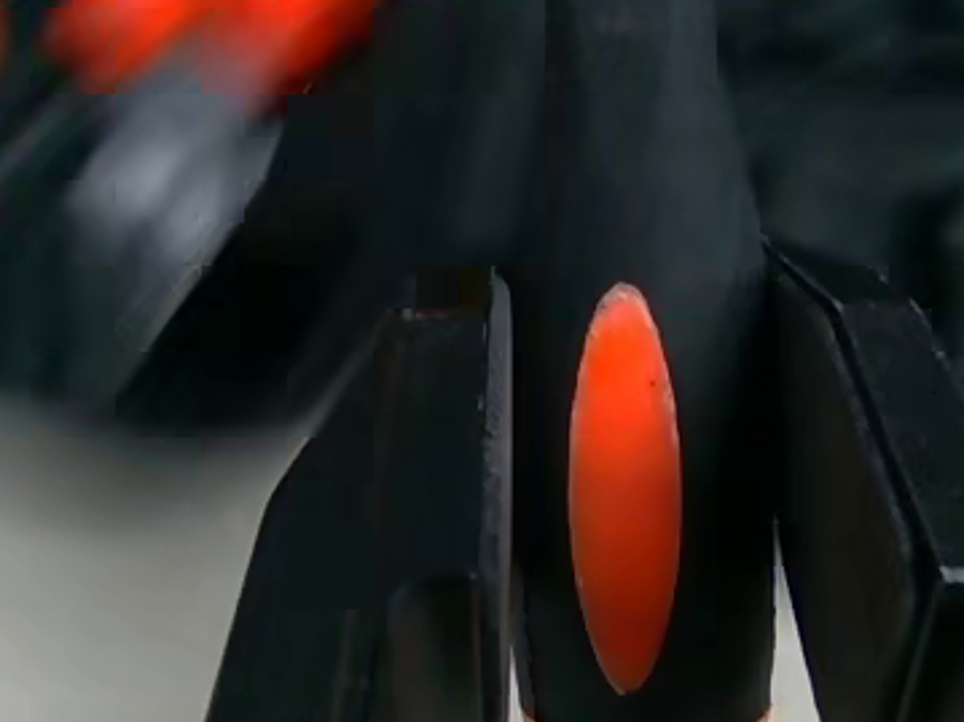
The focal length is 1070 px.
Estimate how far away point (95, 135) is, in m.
0.163
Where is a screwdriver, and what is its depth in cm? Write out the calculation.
Location: (632, 358)
Edges: (534, 202), (754, 198)
Size in the image = √((754 − 534)² + (202 − 198)²) = 220 px
True size ≈ 1.7 cm
Depth = focal length × true size / size in the image = 1070 × 1.7 / 220 = 8.3 cm
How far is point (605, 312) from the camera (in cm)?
7.8
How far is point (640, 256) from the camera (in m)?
0.079
